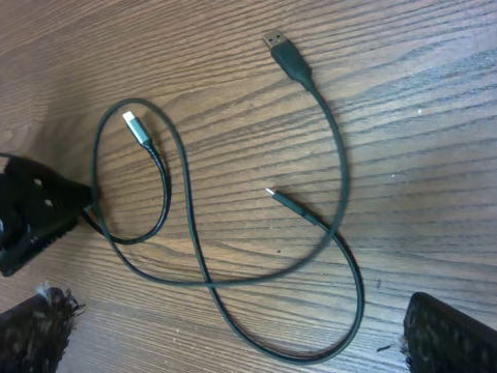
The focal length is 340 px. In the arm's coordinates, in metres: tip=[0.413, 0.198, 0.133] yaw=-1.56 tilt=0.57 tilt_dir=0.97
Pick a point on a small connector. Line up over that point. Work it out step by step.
Small connector: pixel (135, 124)
Where the gripper would land: (345, 217)
Offset right in the image ≈ -0.179 m
Offset up in the image ≈ 0.064 m
Image right, in the arm's axes = (cos(yaw), sin(yaw)) = (cos(-1.56), sin(-1.56)) = (0.011, -1.000)
Image up, in the arm's axes = (-sin(yaw), cos(yaw)) = (1.000, 0.011)
Move = offset right × image right + offset up × image up = -0.179 × (0.011, -1.000) + 0.064 × (1.000, 0.011) = (0.062, 0.180) m
Target = tip + move = (0.413, 0.198) + (0.062, 0.180) = (0.475, 0.378) m
Length of the move = √(0.062² + 0.180²) = 0.190 m
Lined up before moving (within 0.02 m)? 0.190 ≥ 0.02, so no
